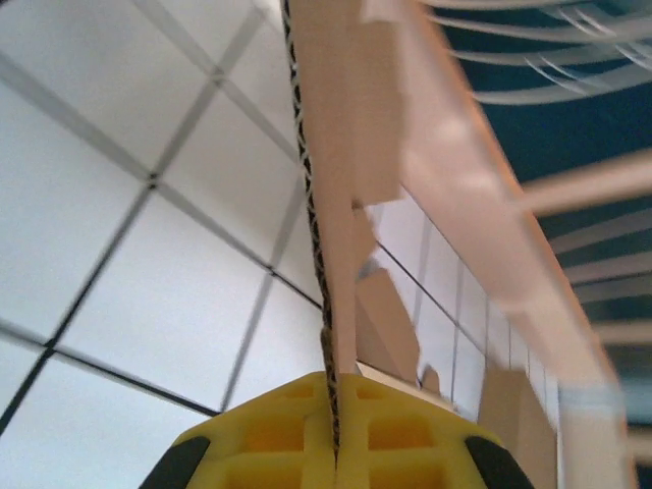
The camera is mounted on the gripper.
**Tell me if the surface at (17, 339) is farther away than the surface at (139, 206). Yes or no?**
No.

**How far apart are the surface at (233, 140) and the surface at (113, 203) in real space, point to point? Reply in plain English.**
Just about 101 mm.

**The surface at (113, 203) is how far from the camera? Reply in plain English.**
It's about 209 mm away.

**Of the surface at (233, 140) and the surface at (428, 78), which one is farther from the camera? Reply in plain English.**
The surface at (428, 78) is farther.

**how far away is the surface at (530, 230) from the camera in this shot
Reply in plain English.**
I'd estimate 482 mm.

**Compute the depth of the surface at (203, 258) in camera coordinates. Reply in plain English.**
Roughly 245 mm.

